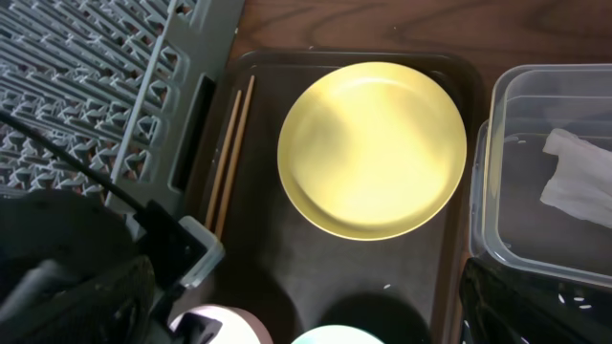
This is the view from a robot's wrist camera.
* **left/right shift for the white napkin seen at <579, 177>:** right 219 mm
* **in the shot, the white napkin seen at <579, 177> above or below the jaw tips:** above
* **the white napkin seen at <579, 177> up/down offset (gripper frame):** down 35 mm
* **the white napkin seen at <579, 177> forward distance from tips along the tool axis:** 151 mm
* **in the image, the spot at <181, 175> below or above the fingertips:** above
